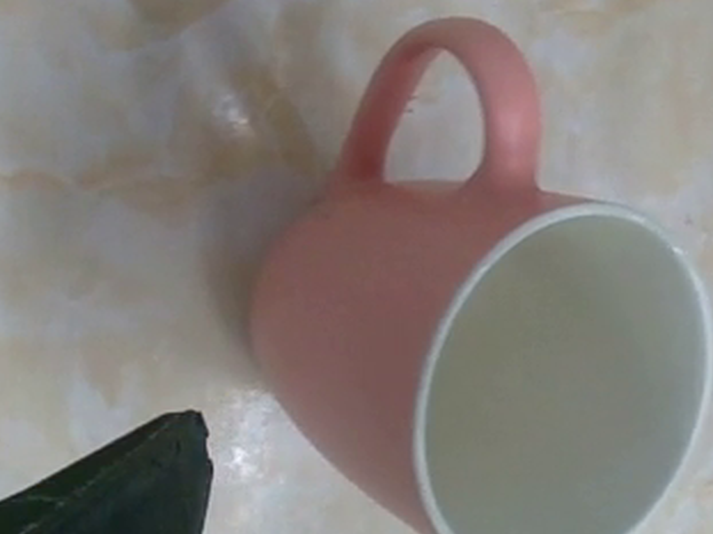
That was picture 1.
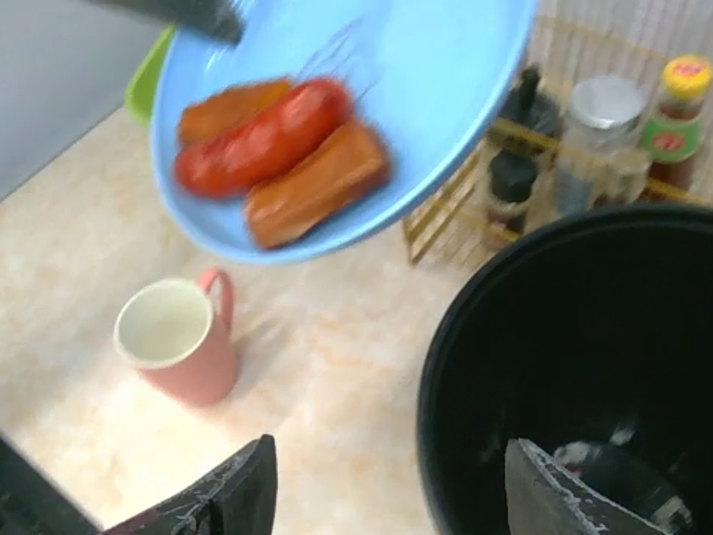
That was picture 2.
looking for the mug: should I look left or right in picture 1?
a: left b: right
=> b
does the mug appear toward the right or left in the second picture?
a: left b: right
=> a
